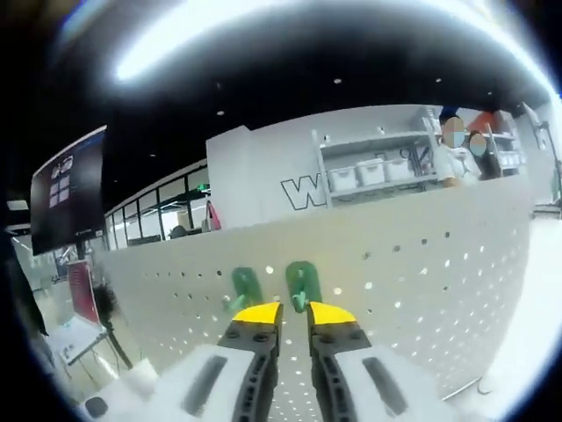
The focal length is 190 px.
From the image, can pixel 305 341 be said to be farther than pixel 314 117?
No

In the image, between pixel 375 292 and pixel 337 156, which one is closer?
pixel 375 292

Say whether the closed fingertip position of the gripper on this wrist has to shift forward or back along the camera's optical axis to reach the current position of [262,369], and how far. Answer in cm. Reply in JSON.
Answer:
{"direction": "back", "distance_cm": 8.1}

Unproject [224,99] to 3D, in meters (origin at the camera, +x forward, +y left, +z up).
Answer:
(1.923, 0.863, 1.483)

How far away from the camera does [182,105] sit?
5.722 ft

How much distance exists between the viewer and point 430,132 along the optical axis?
1704mm

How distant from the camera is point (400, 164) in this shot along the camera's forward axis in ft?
5.878

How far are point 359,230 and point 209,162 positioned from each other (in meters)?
3.101

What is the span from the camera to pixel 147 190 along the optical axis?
3876 millimetres

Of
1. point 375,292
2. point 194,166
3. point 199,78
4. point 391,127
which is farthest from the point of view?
point 194,166

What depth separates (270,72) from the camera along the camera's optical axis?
1620mm

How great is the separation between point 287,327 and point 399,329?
0.343 feet

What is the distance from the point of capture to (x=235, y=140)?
267.6cm

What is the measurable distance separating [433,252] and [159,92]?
2511mm

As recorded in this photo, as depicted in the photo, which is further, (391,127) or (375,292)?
(391,127)

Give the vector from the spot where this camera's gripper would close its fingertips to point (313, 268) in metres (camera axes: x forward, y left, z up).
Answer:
(0.011, -0.006, 0.015)

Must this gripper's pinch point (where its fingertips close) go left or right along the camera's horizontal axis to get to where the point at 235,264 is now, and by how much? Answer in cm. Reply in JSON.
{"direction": "left", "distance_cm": 5.9}

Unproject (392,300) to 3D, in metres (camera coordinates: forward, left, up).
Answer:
(0.128, -0.084, -0.070)

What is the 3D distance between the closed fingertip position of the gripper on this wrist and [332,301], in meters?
0.028

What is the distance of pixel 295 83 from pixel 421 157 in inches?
83.76

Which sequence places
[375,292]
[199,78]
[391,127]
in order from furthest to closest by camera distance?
1. [391,127]
2. [199,78]
3. [375,292]

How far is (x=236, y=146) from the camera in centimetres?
267.5

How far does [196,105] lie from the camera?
6.113ft

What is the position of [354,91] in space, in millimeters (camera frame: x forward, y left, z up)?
(2111, -885, 1766)

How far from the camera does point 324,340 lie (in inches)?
2.97

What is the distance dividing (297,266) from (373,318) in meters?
0.083

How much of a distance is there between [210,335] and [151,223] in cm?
529.5
